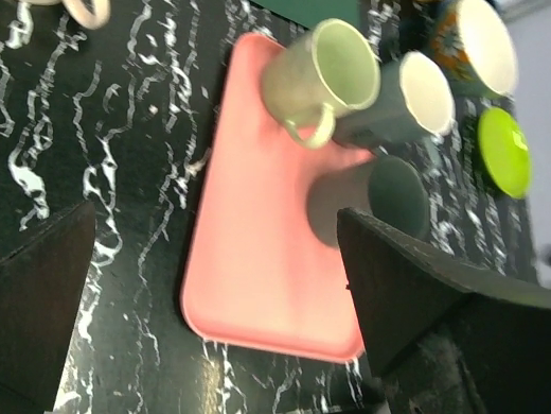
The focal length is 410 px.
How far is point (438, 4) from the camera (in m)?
0.666
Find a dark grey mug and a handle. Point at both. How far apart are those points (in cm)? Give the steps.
Dark grey mug: pixel (384, 186), depth ~ 42.1 cm
Handle: pixel (91, 20), depth ~ 34.0 cm
Difference in the image plane ~ 30.8 cm
Depth difference = 42.1 - 34.0 = 8.1 cm
Straight-line distance = sqrt(difference in the image plane**2 + depth difference**2) = sqrt(30.8**2 + 8.1**2) = 31.8 cm
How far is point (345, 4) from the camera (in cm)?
55.3
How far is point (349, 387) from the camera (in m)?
0.420
